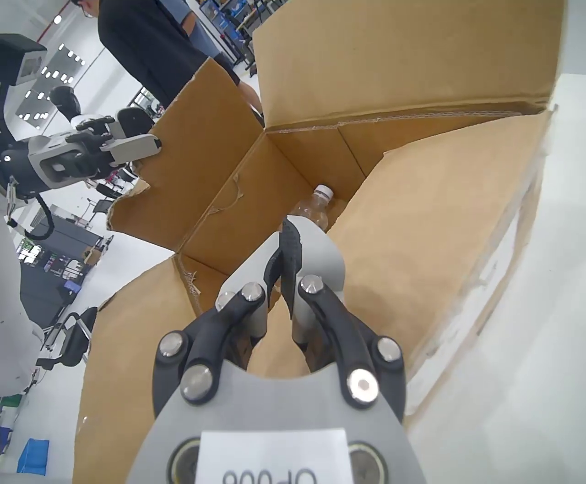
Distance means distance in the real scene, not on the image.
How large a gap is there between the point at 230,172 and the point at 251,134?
0.189ft

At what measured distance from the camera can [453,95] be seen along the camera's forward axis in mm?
132

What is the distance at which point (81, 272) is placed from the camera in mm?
3595

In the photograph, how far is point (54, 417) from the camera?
2104 millimetres

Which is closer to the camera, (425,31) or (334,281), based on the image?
(334,281)

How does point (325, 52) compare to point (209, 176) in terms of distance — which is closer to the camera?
point (325, 52)

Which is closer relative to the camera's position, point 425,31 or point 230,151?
point 425,31

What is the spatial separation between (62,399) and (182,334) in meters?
3.658

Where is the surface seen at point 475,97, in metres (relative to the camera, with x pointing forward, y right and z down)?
(0.122, 0.118, -0.084)

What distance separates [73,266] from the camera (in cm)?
352.5

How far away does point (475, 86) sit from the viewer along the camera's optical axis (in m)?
0.119

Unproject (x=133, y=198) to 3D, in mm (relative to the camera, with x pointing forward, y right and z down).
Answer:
(247, -170, -43)

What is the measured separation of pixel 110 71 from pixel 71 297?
4392mm

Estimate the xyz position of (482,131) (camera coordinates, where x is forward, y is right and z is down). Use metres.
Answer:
(0.127, 0.125, -0.065)

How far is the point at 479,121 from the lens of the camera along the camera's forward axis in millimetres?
129

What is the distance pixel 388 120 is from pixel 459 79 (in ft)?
0.188

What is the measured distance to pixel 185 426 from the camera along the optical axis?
0.049 meters

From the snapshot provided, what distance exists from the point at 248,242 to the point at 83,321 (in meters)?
1.999

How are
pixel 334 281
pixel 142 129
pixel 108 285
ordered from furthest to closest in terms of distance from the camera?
pixel 108 285, pixel 142 129, pixel 334 281

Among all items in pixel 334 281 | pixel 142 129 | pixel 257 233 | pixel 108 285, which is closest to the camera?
pixel 334 281

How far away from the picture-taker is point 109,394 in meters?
0.157

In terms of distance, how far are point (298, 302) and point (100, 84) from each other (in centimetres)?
630.8

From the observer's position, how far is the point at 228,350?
0.069 m
